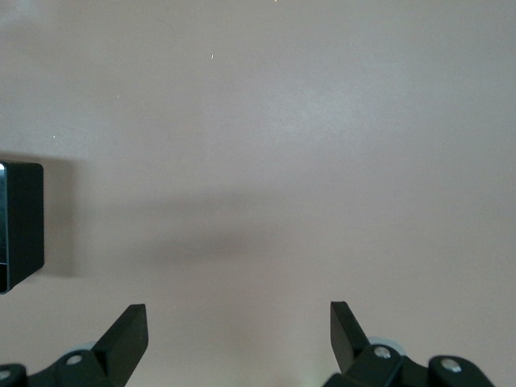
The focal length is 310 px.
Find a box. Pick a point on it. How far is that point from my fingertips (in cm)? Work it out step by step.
Where the fingertips would meet: pixel (239, 308), depth: about 16.4 cm
Box: pixel (20, 230), depth: about 57.0 cm
Ahead = object depth - fingertip depth = 57.0 - 16.4 = 40.6 cm
Right of the fingertips: about -43.1 cm
Down from the fingertips: about 0.6 cm
Total distance = sqrt(ahead^2 + right^2 + down^2) = sqrt(40.6^2 + (-43.1)^2 + 0.6^2) = 59.2 cm
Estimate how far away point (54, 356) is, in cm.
69.2
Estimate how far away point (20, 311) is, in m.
0.680
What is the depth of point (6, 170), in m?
0.523
